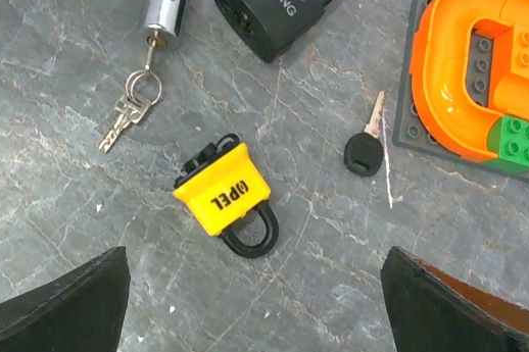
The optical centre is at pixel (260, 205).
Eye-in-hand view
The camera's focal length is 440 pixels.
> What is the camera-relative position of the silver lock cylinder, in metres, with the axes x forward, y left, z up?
(0.250, 0.053, 0.117)
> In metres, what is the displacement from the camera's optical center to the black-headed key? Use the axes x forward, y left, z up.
(0.293, -0.070, 0.039)
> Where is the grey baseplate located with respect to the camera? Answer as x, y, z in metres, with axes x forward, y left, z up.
(0.301, -0.101, 0.078)
